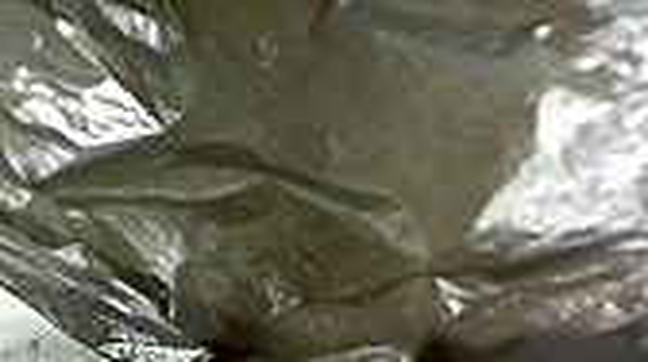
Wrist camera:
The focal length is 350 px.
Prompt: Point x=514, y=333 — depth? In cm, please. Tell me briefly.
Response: Measured from the camera, point x=514, y=333 is 13.2 cm away.

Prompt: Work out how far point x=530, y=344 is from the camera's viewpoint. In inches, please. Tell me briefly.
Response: In camera coordinates, point x=530, y=344 has a depth of 4.3 in.

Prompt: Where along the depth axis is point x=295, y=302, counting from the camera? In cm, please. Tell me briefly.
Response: Along the camera's viewing axis, point x=295, y=302 is 14.2 cm out.

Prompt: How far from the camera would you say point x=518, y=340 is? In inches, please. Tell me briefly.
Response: Measured from the camera, point x=518, y=340 is 4.6 in away.

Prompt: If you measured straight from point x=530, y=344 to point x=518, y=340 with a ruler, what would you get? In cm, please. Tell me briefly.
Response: A straight line from point x=530, y=344 to point x=518, y=340 would be 1.0 cm long.

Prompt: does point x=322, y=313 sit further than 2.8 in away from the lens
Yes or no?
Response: yes

